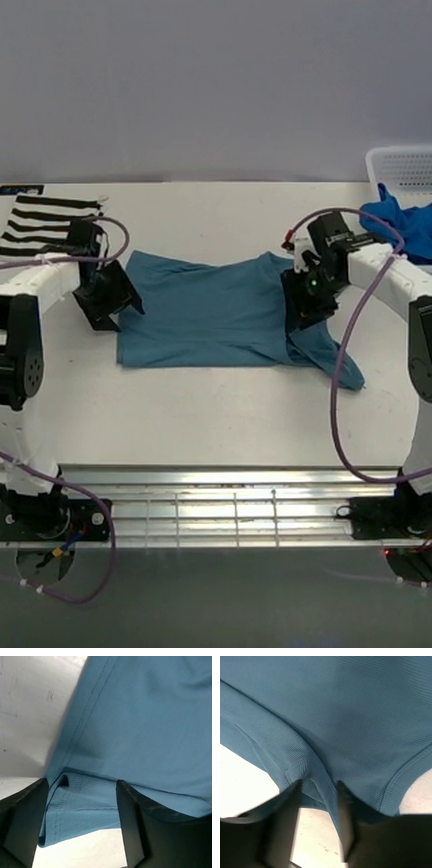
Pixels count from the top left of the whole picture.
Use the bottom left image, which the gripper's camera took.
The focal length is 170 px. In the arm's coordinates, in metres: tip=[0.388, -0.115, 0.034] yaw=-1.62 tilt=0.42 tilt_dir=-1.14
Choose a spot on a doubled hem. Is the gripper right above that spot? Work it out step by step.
Doubled hem: at (77, 806)
Going straight down, the gripper lands at: (75, 771)
Gap right in the picture ≈ -0.001 m
Gap up in the picture ≈ -0.049 m
Picture right, in the arm's axes = (cos(yaw), sin(yaw)) = (cos(-1.62), sin(-1.62)) = (-0.049, -0.999)
Picture up, in the arm's axes = (-sin(yaw), cos(yaw)) = (0.999, -0.049)
Move = gap right × picture right + gap up × picture up = -0.001 × (-0.049, -0.999) + (-0.049) × (0.999, -0.049) = (-0.049, 0.003) m
New position = tip + move = (0.388, -0.115) + (-0.049, 0.003) = (0.339, -0.112) m
Length of the move = √((-0.049)² + 0.003²) = 0.049 m
Lined up (within 0.02 m)? 0.049 ≥ 0.02, so no
